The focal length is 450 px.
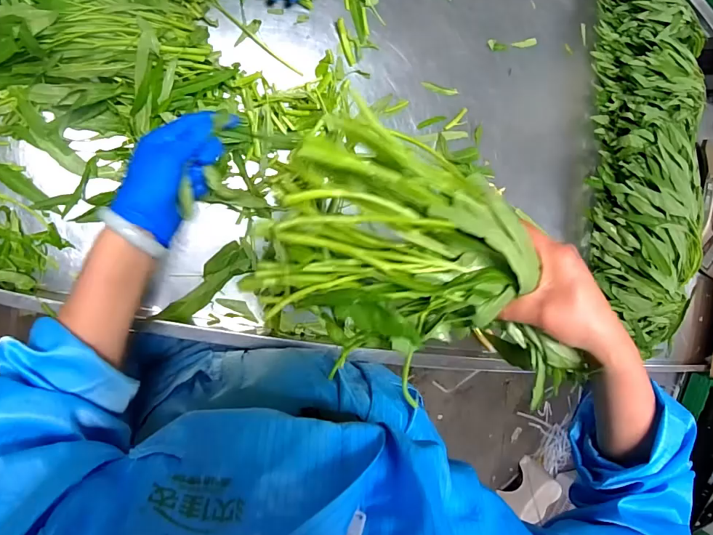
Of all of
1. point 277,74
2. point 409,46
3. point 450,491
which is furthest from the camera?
point 409,46

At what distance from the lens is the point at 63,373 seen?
280mm

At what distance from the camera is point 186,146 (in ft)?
1.144

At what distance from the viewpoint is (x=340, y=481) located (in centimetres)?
24.8

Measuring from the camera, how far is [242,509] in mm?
216

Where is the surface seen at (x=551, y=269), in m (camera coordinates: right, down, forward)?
(0.156, 0.003, 0.331)

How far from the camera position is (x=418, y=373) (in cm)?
166.6

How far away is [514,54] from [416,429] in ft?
2.083

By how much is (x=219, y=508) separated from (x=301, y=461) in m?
0.058

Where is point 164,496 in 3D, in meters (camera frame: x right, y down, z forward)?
(-0.103, 0.131, 0.212)

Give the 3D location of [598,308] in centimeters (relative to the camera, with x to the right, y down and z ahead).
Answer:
(19.9, 3.3, 32.6)

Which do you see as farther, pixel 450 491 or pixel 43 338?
pixel 43 338

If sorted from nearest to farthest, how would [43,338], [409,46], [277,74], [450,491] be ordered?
[450,491] → [43,338] → [277,74] → [409,46]

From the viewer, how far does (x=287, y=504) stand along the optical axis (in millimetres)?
227

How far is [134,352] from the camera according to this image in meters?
0.577

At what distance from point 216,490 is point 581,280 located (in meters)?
0.303

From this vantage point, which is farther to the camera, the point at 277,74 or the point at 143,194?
the point at 277,74

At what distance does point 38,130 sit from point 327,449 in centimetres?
51.3

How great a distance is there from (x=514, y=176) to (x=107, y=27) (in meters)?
0.655

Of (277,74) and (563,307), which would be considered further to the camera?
(277,74)

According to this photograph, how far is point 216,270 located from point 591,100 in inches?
31.29

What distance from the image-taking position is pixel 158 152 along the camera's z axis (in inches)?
13.42

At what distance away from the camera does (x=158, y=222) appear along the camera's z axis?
0.336m
